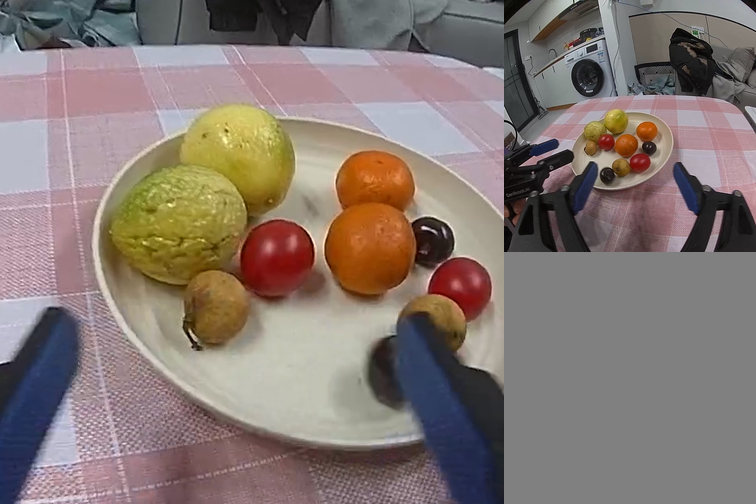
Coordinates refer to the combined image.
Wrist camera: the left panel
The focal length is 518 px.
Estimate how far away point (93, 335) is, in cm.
19.4
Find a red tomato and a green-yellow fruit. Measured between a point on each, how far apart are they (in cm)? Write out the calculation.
Red tomato: at (277, 256), depth ~ 20.2 cm
Green-yellow fruit: at (178, 223), depth ~ 19.1 cm
Difference across the image ~ 4.0 cm
Depth difference = 20.2 - 19.1 = 1.1 cm
Total distance = sqrt(difference across the image**2 + depth difference**2) = sqrt(4.0**2 + 1.1**2) = 4.1 cm
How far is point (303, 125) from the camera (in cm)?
29.8
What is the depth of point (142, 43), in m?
1.43
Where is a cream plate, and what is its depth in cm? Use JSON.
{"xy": [309, 413], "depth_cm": 17.1}
